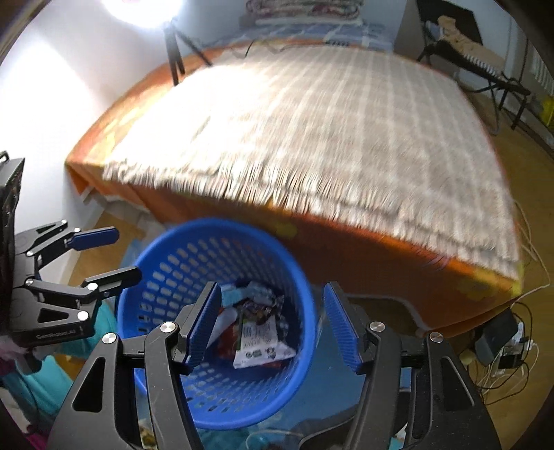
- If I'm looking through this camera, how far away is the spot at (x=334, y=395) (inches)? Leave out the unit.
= 12.9
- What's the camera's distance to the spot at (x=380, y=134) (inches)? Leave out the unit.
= 8.3
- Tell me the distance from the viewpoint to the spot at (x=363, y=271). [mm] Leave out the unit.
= 222
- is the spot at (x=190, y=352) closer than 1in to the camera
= No.
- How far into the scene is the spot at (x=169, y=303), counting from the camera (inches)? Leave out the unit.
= 12.2
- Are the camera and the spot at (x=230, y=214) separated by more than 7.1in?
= Yes.
